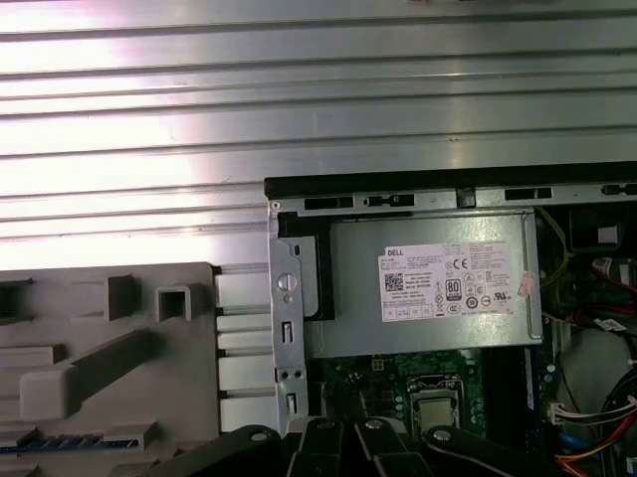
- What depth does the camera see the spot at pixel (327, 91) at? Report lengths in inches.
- Close to 15.2 in.
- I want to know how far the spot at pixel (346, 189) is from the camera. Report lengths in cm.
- That's 21.4 cm.
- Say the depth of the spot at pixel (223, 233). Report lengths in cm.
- Approximately 38.0 cm.
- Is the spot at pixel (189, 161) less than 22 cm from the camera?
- No
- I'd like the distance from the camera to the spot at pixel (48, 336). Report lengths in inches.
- Depth: 14.4 in.
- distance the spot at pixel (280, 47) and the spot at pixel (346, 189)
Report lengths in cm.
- The distance is about 24.4 cm.
